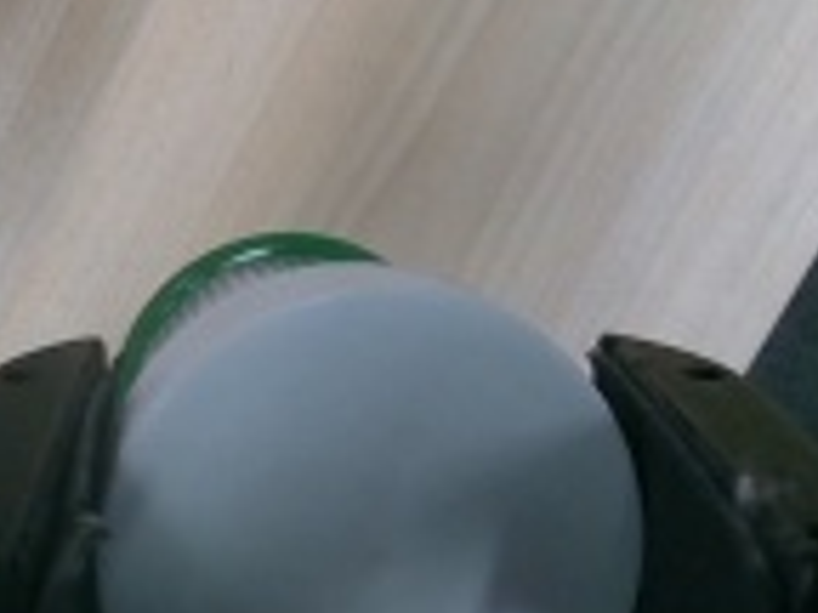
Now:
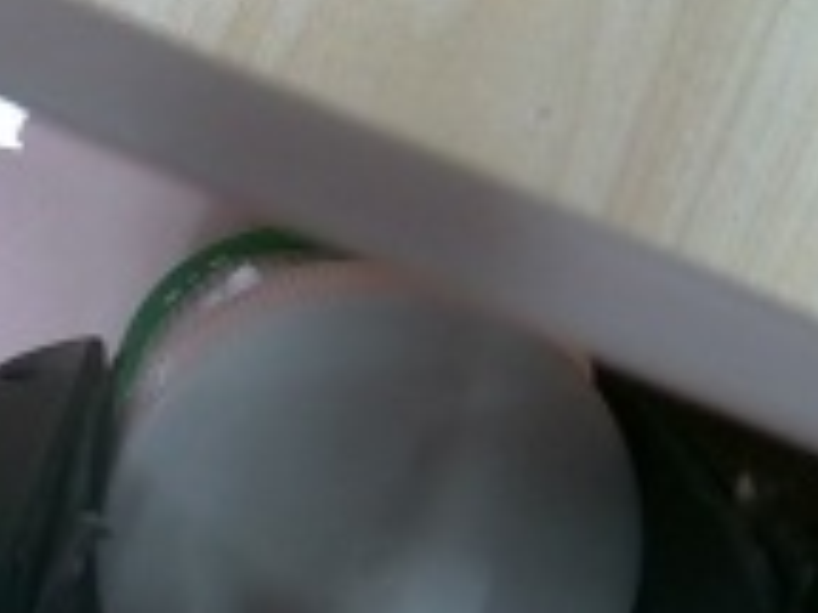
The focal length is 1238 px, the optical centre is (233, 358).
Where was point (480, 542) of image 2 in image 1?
moved
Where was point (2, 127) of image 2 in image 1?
out of view
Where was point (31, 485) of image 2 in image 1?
on the gripper
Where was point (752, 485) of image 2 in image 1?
on the gripper
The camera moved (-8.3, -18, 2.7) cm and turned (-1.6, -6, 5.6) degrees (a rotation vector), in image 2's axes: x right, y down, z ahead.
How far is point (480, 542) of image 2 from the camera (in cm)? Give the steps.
In image 1: it moved, so can't triangulate
Depth ≈ 8.8 cm
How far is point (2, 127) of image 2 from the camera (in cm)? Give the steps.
In image 1: out of view, so can't triangulate
Depth ≈ 15.1 cm
